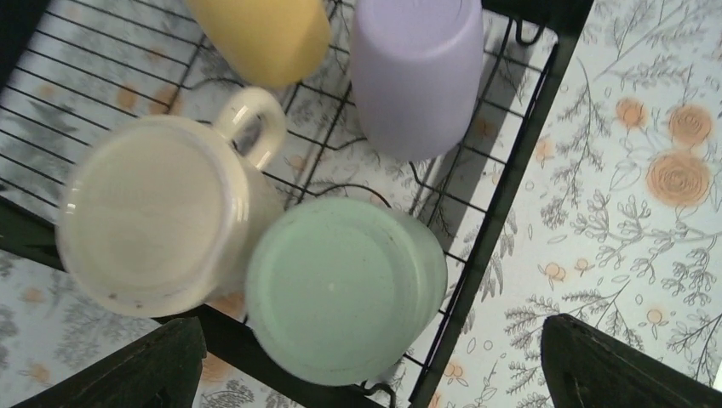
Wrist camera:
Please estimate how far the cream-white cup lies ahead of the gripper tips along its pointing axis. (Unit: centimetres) Around 8 cm.
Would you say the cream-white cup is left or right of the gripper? Left.
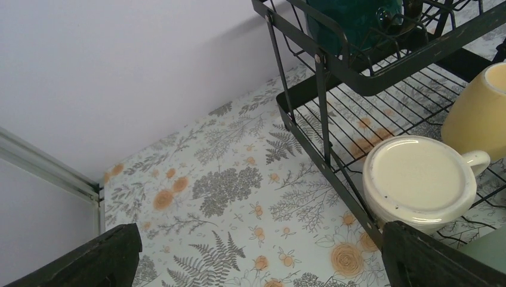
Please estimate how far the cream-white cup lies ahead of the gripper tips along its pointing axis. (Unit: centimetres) Around 15 cm.
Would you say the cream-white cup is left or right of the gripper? Right.
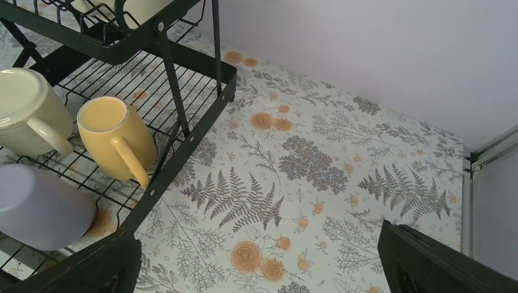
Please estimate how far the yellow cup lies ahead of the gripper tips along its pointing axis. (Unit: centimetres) Around 21 cm.
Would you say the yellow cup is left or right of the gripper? Left.
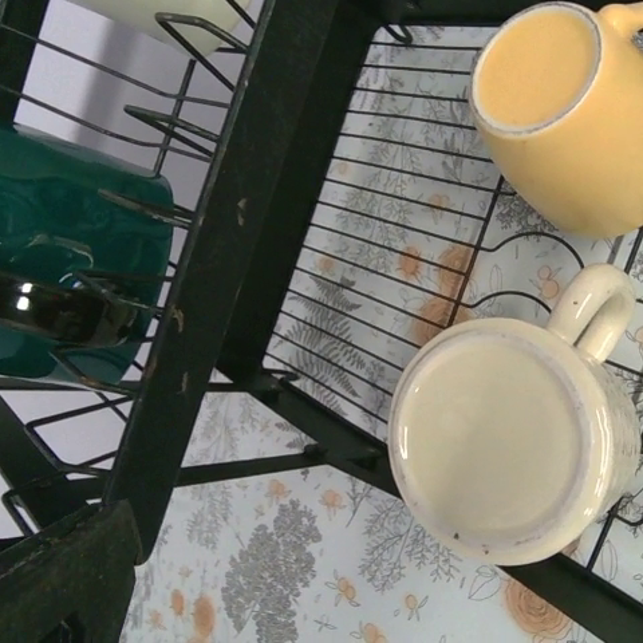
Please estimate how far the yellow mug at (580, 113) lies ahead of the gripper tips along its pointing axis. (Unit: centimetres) Around 16 cm.
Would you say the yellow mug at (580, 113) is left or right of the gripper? Right.
